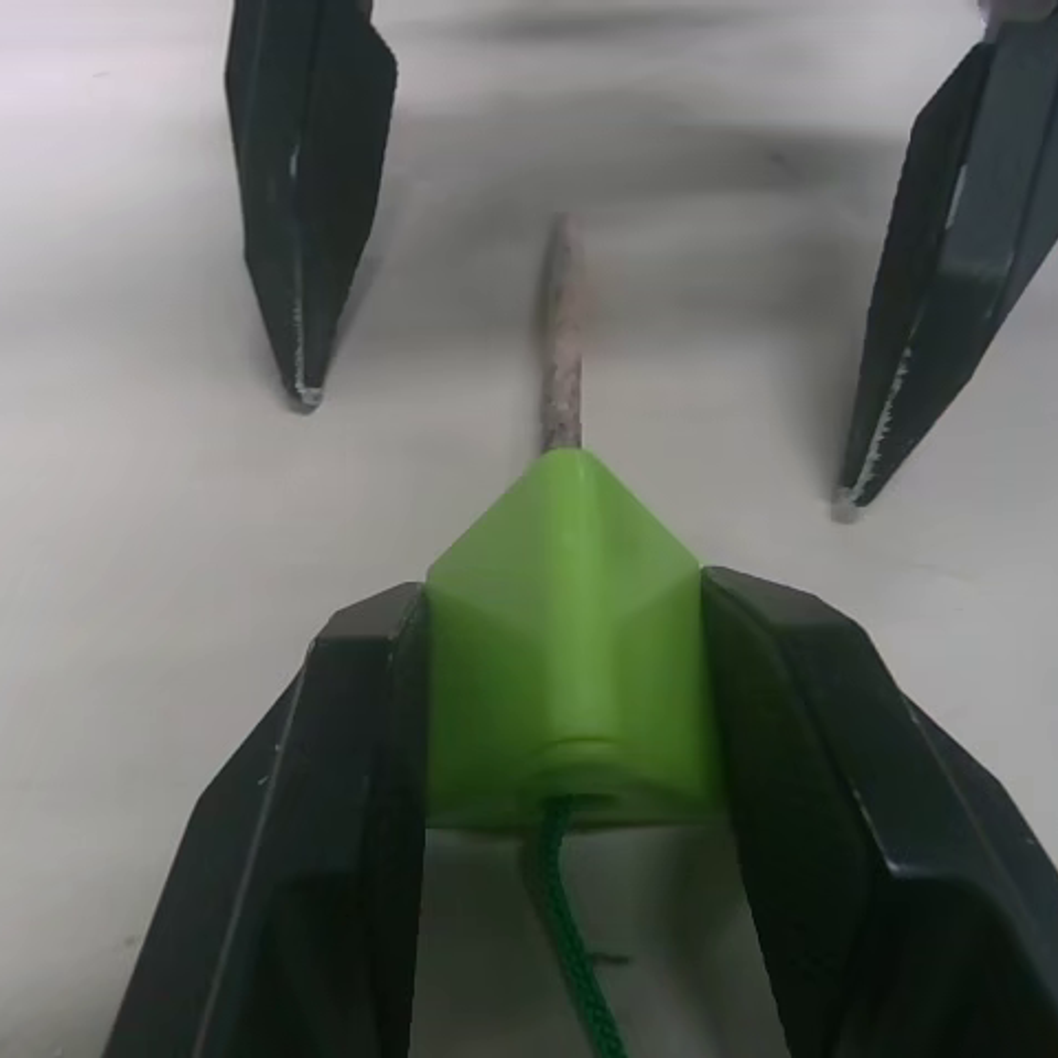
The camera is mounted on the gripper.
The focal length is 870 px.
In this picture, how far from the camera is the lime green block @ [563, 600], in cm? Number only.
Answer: 7.8
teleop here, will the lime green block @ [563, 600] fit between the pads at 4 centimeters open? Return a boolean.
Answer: True
